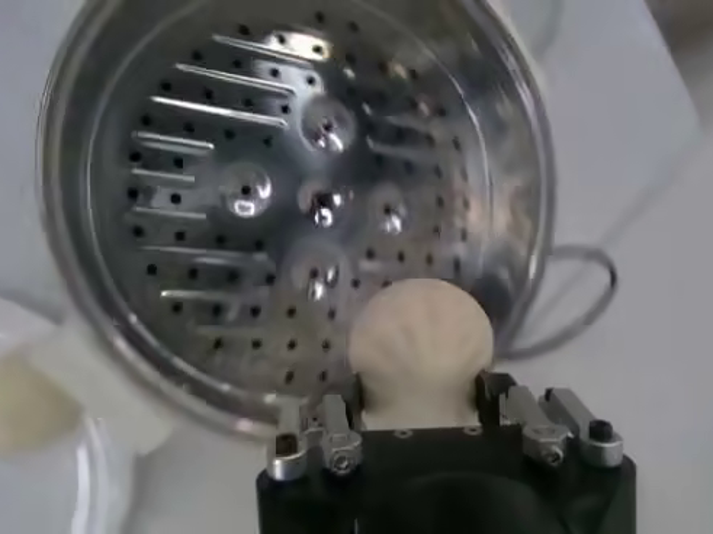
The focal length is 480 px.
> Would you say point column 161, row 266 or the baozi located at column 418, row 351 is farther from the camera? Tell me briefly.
I'd go with point column 161, row 266.
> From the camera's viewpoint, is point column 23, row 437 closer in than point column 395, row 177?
no
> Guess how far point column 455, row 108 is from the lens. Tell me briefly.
Around 0.344 metres.
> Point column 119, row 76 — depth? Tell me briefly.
It's 0.289 metres away.
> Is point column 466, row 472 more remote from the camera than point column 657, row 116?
no
